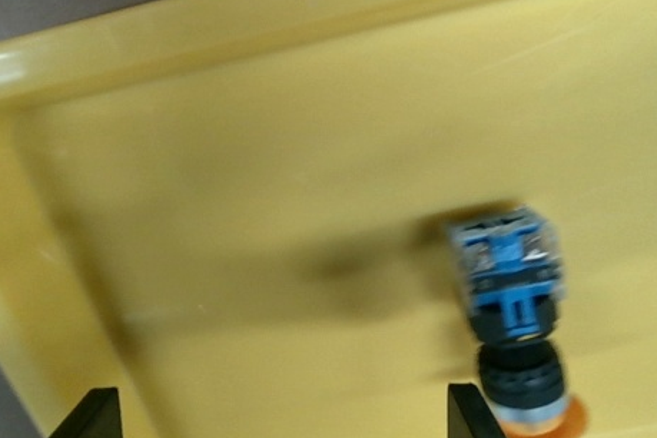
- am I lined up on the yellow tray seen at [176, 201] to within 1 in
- no
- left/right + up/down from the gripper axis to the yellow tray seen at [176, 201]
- left: 1.6 in, then up: 2.1 in
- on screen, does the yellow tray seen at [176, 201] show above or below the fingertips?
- above
